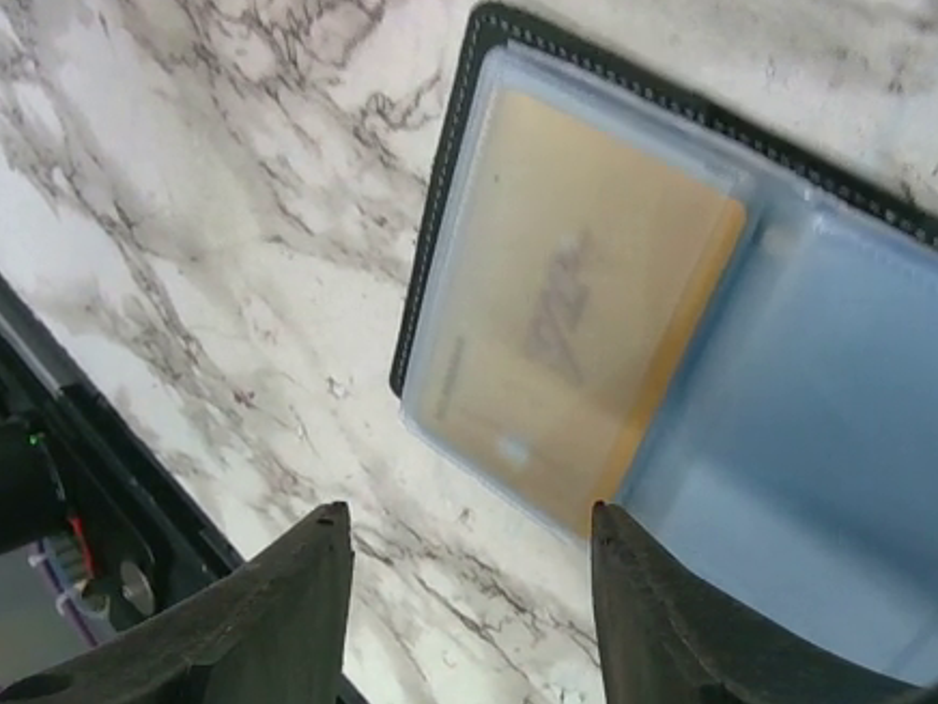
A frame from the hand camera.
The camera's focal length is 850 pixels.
From the end effector fingertips to the card holder at (885, 429) it is 73 millimetres.
